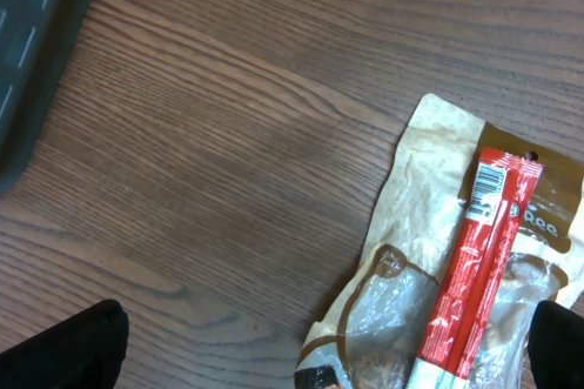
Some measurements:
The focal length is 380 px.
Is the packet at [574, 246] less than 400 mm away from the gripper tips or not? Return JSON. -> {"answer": true}
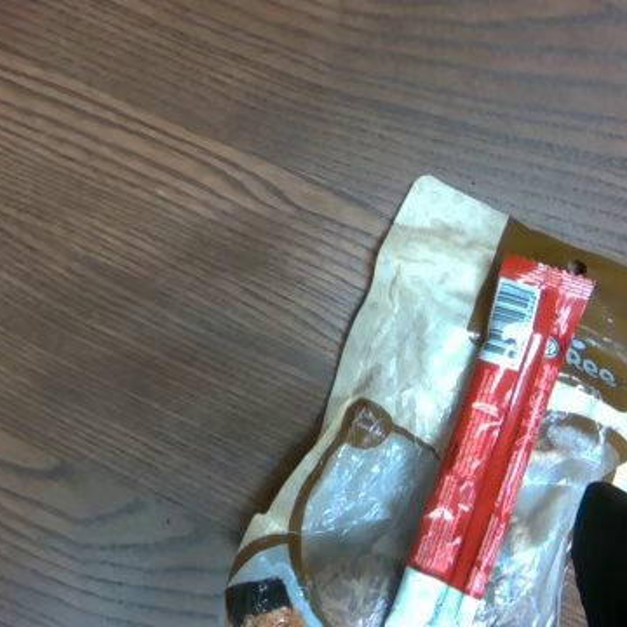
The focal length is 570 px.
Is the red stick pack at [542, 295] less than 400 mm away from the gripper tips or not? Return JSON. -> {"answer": true}
